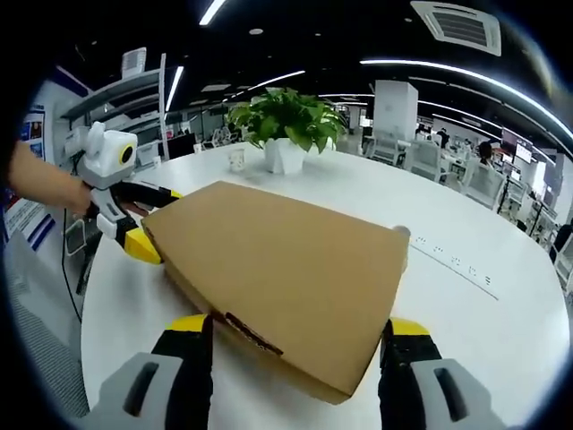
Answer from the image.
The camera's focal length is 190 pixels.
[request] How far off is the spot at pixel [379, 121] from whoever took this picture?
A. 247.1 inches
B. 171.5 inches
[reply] B
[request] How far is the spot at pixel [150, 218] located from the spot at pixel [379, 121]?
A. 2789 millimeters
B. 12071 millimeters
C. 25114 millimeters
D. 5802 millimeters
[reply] D
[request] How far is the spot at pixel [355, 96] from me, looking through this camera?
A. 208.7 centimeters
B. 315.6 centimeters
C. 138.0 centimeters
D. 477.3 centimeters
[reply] D
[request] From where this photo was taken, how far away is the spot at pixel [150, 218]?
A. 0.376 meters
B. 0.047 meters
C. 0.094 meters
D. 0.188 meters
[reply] D
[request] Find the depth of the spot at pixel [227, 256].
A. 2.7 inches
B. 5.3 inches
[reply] B
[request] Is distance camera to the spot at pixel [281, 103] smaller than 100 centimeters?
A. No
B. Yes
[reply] B
